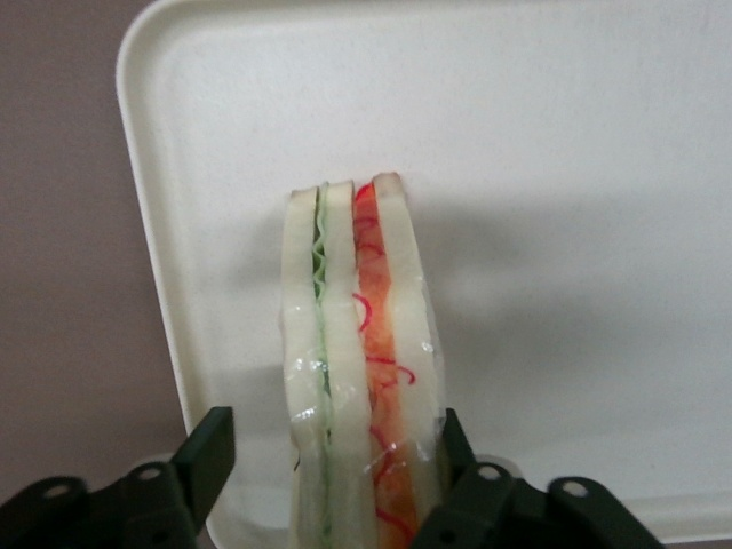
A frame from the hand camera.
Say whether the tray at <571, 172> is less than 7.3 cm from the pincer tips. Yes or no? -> no
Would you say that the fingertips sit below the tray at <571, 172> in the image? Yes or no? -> yes
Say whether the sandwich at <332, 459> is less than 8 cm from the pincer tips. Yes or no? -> yes
